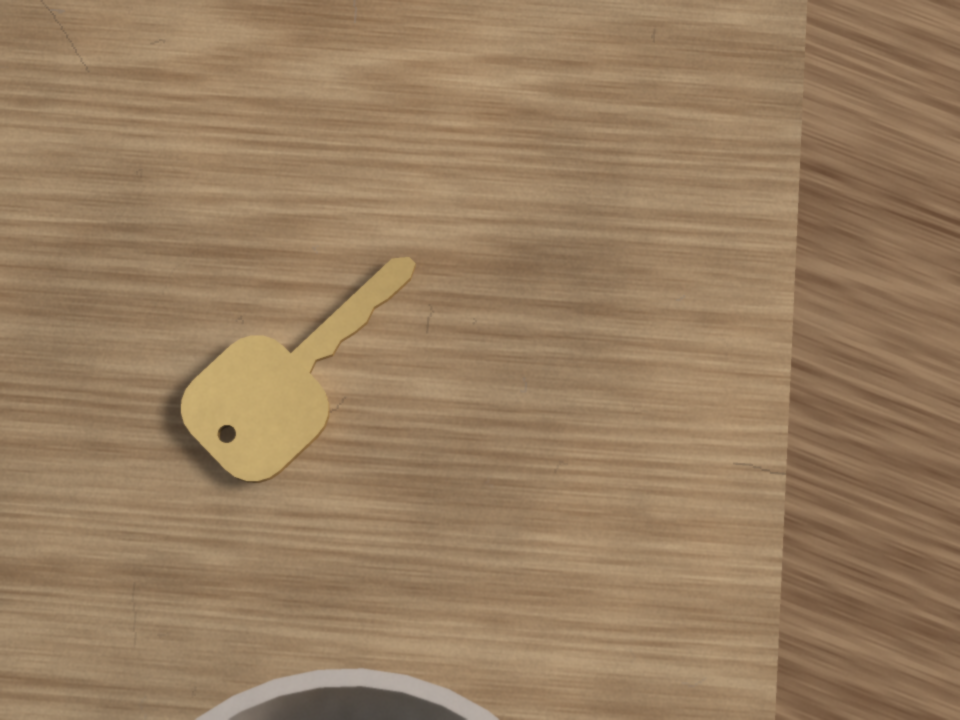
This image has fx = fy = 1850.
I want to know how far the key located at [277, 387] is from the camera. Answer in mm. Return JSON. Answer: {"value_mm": 403}
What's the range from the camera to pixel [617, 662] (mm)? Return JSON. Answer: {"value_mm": 397}
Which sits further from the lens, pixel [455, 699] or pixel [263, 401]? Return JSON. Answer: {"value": "pixel [263, 401]"}
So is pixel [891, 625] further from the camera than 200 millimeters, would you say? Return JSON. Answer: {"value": true}
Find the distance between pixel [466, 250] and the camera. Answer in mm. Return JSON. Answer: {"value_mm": 413}
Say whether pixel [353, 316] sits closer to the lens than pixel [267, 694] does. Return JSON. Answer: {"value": false}
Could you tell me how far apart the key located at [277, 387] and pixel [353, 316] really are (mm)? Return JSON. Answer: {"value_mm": 23}
